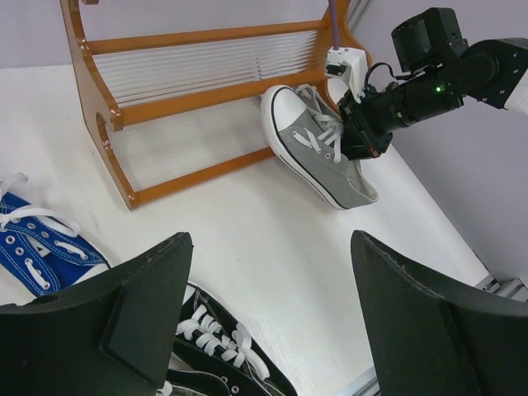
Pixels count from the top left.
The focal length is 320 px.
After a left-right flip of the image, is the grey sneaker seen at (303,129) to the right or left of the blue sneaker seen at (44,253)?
Left.
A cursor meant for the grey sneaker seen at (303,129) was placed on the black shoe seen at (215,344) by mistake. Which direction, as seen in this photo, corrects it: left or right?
Right.
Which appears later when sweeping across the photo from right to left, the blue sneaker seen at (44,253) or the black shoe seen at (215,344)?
The blue sneaker.
